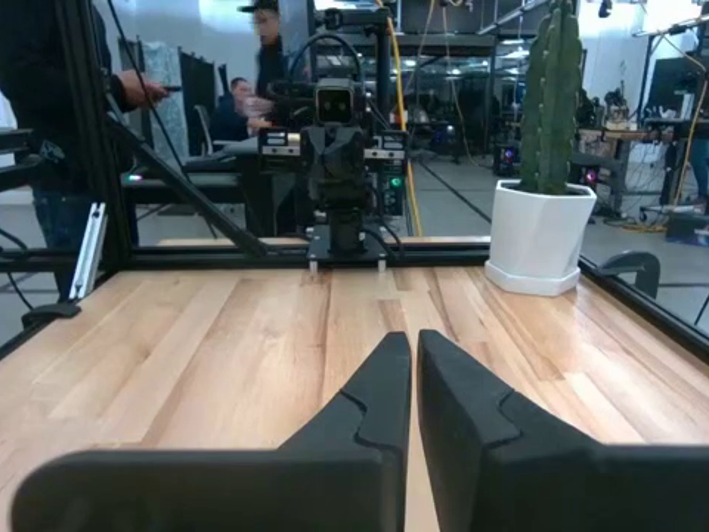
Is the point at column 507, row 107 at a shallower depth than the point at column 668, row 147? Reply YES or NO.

NO.

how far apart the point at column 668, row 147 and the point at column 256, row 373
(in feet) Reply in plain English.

The distance of the point at column 668, row 147 from the point at column 256, row 373 is about 17.2 ft.

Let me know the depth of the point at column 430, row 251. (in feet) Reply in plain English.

The scene depth at the point at column 430, row 251 is 2.6 ft.

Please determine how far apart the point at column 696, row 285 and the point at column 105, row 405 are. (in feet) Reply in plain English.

Taking depth into account, the point at column 696, row 285 and the point at column 105, row 405 are 11.9 ft apart.

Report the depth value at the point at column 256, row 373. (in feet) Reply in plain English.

The point at column 256, row 373 is at a depth of 1.5 ft.

